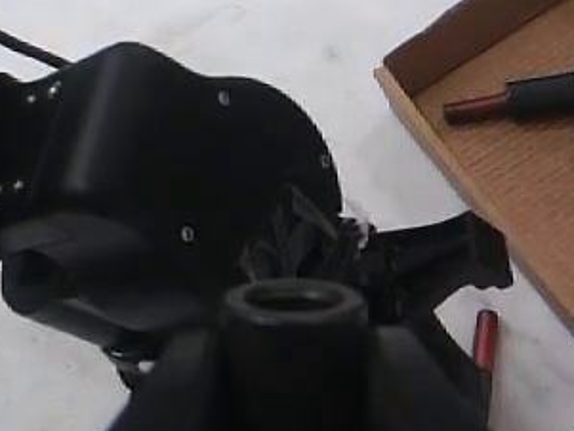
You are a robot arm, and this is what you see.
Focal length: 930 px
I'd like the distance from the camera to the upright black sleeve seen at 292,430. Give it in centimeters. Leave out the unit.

10.8

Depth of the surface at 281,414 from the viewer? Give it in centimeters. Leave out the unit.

10.7

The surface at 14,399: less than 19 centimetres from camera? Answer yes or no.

No.

